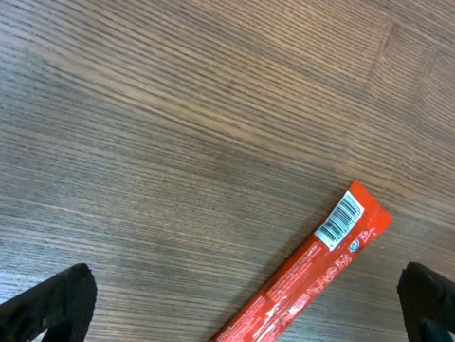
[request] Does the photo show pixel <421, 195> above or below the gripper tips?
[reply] above
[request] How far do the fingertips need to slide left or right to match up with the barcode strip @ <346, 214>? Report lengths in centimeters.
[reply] right: 5.7 cm
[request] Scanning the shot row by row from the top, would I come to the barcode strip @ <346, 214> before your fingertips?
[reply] yes
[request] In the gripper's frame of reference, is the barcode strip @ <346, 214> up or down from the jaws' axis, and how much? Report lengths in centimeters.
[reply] down: 2.8 cm
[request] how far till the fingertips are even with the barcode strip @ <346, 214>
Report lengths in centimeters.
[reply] 7.8 cm
